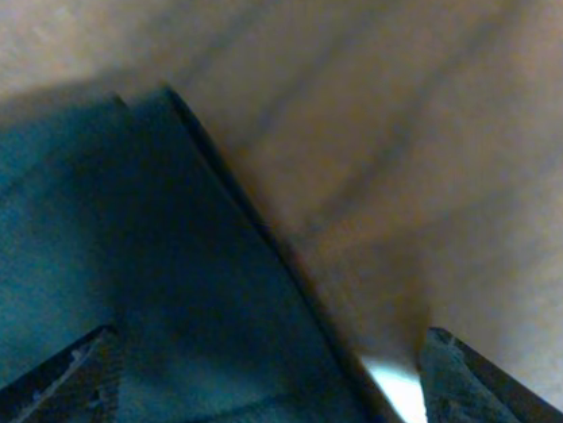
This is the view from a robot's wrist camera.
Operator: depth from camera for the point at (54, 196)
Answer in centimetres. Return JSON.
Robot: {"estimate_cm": 10.4}
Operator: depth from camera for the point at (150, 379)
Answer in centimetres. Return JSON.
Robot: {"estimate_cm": 10.7}
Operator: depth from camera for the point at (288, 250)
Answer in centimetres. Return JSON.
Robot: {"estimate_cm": 9.9}
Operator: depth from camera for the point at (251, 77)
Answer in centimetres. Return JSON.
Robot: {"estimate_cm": 9.5}
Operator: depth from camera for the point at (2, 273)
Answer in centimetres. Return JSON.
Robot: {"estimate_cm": 10.8}
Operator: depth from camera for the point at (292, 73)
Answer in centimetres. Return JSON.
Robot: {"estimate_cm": 9.4}
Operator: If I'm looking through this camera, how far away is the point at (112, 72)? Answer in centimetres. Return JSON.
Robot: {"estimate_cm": 9.8}
